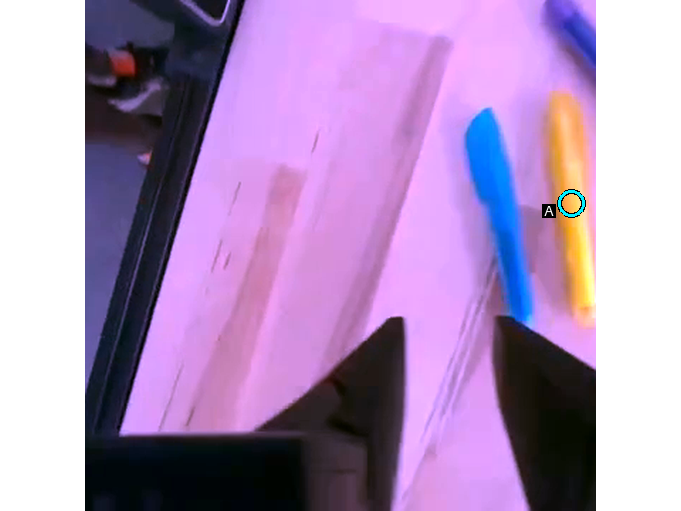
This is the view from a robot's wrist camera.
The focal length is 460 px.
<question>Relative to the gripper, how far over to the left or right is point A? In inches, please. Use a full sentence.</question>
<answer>Compared with the fingertips, point A sits off to the side by 2.0 inches right.</answer>
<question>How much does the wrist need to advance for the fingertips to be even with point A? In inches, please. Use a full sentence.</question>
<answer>Ignoring sideways offset, point A is ahead of the fingertips along the tool axis by 3.0 inches.</answer>
